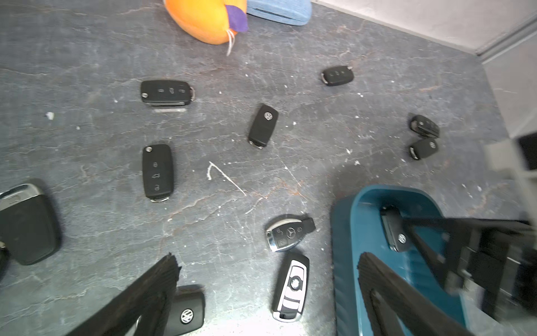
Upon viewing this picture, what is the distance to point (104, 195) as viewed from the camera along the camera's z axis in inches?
9.05

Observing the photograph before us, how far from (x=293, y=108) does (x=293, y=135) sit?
4.9 cm

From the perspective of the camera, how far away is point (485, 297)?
155mm

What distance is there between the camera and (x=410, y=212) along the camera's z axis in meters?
0.313

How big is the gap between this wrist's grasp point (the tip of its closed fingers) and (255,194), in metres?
0.184

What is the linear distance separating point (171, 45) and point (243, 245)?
31.4 cm

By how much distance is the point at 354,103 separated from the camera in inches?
14.92

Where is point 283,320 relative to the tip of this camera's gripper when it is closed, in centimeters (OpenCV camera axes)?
(2.0, 13.8, 14.3)

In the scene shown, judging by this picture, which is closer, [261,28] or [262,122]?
[262,122]

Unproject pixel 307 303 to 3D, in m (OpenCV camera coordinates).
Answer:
(0.055, 0.183, 0.258)

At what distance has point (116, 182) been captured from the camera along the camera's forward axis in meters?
0.236

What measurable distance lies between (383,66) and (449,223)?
0.375 meters

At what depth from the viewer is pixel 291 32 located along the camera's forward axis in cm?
38.4

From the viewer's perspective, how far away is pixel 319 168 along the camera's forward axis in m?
0.317

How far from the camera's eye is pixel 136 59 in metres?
0.285

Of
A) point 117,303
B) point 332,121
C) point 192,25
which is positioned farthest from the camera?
point 332,121

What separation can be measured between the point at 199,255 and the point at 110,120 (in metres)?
0.206

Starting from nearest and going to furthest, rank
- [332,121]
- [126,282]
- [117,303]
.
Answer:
[117,303]
[126,282]
[332,121]

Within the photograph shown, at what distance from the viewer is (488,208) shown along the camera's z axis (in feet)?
1.315

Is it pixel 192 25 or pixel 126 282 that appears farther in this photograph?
pixel 192 25

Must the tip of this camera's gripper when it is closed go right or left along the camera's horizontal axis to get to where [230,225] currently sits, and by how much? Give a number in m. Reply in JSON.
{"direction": "left", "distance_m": 0.051}

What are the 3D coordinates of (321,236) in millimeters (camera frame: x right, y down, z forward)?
(82, 107, 288)

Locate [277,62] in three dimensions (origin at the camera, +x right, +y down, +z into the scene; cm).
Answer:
(1.8, -17.4, 35.4)

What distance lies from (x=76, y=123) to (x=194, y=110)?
5.74 inches

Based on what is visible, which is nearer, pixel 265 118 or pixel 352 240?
pixel 352 240

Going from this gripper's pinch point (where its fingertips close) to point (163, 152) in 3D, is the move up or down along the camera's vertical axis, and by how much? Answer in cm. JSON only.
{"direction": "up", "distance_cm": 6.1}

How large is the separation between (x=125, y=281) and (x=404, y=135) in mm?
515
